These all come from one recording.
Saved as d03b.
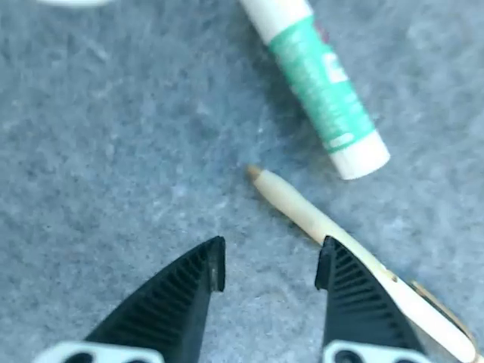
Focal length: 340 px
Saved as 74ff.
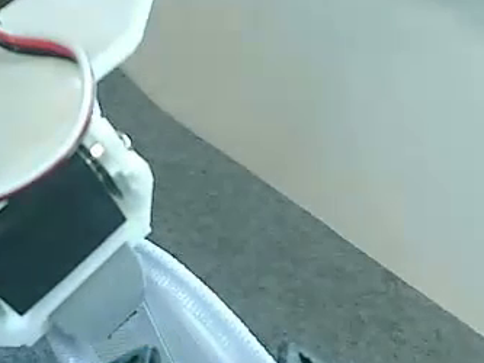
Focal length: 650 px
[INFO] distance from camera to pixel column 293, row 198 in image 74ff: 633 mm
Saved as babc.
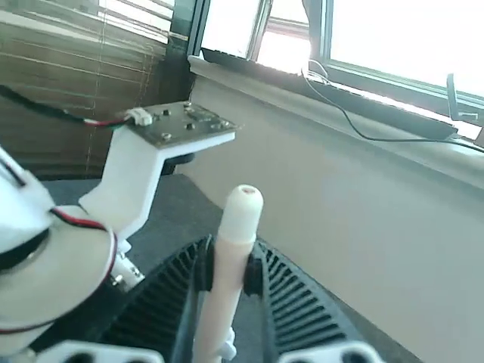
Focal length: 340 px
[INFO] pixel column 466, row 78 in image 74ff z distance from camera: 499 mm
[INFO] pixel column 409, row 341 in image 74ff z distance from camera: 487 mm
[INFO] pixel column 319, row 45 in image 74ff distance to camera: 588 mm
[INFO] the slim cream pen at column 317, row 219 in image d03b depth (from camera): 139 mm
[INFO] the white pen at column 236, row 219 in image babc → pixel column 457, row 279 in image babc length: 416 mm
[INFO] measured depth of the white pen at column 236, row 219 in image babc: 116 mm
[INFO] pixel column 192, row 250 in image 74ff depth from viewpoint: 517 mm
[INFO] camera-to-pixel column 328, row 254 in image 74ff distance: 561 mm
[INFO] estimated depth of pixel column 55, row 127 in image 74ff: 128 mm
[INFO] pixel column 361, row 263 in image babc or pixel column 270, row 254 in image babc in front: pixel column 270, row 254 in image babc
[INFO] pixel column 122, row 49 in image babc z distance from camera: 680 mm
